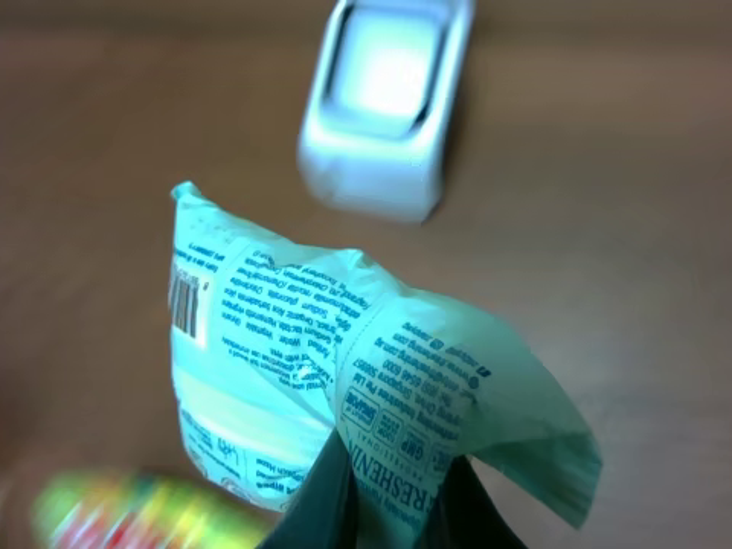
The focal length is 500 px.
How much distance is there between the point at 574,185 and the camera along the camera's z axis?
0.326 m

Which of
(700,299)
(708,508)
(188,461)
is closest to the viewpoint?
(708,508)

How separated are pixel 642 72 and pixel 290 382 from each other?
14.34 inches

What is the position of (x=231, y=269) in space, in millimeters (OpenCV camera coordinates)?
(-29, -1, 108)

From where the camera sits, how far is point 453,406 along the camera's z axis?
75mm

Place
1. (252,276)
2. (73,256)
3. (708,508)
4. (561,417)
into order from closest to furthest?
(561,417), (252,276), (708,508), (73,256)

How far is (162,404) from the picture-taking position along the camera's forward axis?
1.121 feet

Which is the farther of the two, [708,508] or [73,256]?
[73,256]

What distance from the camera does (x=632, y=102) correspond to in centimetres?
33.6

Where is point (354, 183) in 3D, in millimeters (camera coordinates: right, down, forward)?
(-7, -63, 343)

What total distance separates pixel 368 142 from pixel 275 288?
219 millimetres

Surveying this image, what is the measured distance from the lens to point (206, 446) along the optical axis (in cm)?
11.4

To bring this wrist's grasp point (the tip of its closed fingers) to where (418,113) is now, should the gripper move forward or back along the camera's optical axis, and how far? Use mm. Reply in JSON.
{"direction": "forward", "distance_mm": 201}

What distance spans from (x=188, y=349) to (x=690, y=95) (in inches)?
14.50

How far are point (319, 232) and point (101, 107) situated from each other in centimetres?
26.0

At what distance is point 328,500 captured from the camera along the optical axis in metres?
0.066

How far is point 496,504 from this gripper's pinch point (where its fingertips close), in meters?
0.211

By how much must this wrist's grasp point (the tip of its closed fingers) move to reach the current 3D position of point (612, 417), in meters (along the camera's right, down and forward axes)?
(0.135, 0.046, 0.177)

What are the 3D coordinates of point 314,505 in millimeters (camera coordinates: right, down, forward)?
(-7, 30, 64)

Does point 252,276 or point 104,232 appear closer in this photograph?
point 252,276

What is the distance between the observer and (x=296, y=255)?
0.104 metres

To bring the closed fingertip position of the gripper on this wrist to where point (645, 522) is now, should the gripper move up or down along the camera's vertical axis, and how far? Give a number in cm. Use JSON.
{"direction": "down", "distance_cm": 9.6}

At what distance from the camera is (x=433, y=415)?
7.6cm

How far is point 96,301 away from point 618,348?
14.50 inches

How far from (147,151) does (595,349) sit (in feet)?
1.252

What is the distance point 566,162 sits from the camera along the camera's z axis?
333mm

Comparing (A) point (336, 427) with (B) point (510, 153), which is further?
(B) point (510, 153)
